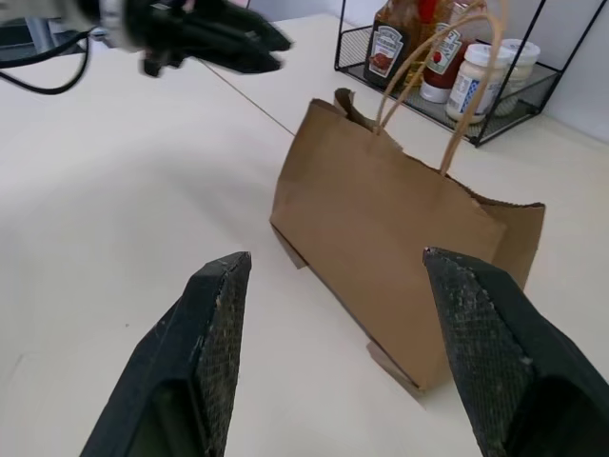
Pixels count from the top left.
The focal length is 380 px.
Depth to the bag located at (380, 238), please. (in cm) Answer: In camera coordinates, the bag located at (380, 238) has a depth of 28.4 cm.
Tell me the distance between the camera and the point at (363, 301). (in cm) Answer: Looking through the camera, the point at (363, 301) is about 29.9 cm away.
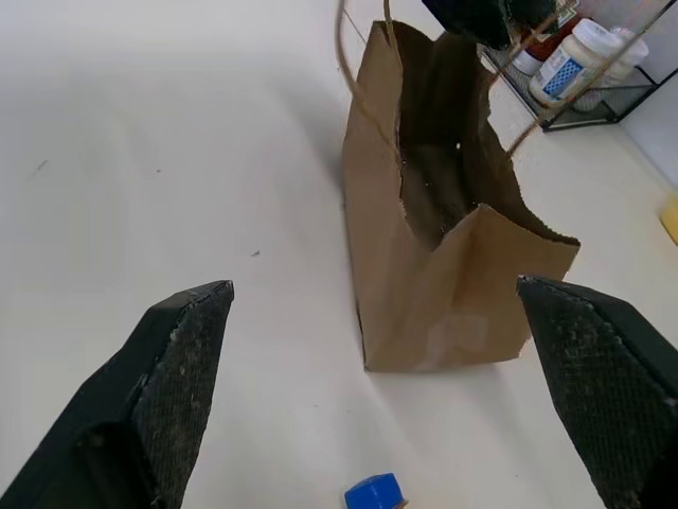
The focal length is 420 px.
Depth to the blue cap located at (373, 492), please. (in cm) Answer: In camera coordinates, the blue cap located at (373, 492) has a depth of 22.1 cm.
Tell me the distance between the camera and the point at (71, 162). (in cm) Answer: Looking through the camera, the point at (71, 162) is about 28.5 cm away.
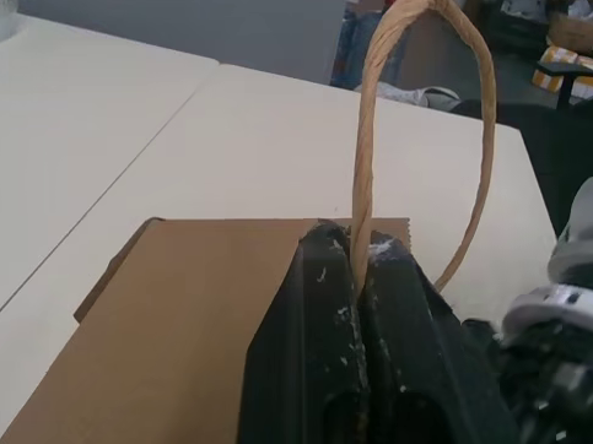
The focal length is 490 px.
Depth to the point at (31, 293), please. (in cm) Answer: In camera coordinates, the point at (31, 293) has a depth of 31.4 cm.
Tell me the distance between the camera and the point at (312, 202). (in cm) Answer: Looking through the camera, the point at (312, 202) is about 42.6 cm away.
